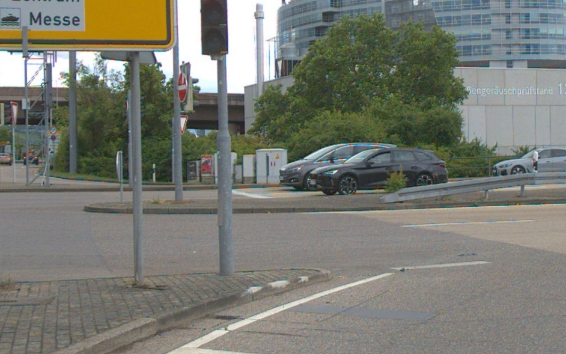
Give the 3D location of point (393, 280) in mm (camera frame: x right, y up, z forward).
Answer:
(1314, -1178, 11548)

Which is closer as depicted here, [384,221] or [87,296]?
[87,296]

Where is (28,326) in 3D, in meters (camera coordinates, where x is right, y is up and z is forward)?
(-1.97, -1.11, 7.71)

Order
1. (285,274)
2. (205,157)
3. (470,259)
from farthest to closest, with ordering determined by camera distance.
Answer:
(205,157) > (470,259) > (285,274)

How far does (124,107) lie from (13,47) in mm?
47529

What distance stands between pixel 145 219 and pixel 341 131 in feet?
101

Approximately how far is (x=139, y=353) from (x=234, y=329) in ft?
3.54

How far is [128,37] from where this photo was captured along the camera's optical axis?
1019cm

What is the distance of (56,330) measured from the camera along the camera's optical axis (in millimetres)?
7652

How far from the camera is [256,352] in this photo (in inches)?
289

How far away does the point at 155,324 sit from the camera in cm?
786

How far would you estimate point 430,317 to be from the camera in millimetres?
8773

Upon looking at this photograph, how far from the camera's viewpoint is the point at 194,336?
25.8 feet

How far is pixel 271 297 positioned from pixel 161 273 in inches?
113

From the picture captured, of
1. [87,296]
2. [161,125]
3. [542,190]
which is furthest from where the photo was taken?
[161,125]

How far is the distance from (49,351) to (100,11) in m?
4.37

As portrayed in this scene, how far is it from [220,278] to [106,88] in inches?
2183

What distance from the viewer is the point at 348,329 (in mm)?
8152

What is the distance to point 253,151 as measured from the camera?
5442cm

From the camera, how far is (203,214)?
76.6ft

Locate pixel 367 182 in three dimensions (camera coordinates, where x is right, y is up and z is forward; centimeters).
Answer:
(270, -17, 3095)

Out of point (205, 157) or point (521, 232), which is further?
point (205, 157)

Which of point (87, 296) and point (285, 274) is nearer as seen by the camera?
point (87, 296)
